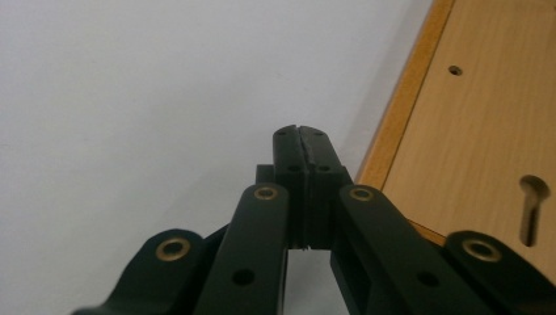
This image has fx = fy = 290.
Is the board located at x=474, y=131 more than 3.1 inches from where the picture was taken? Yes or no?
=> Yes
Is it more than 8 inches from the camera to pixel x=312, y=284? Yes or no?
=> No
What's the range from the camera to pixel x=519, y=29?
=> Approx. 6.6 inches
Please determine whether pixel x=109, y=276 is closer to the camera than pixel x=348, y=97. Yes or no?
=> Yes
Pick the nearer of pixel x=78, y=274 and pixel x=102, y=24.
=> Pixel x=78, y=274
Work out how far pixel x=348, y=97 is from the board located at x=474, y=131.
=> Approx. 2.4 inches
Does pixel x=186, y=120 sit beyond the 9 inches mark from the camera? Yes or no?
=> No
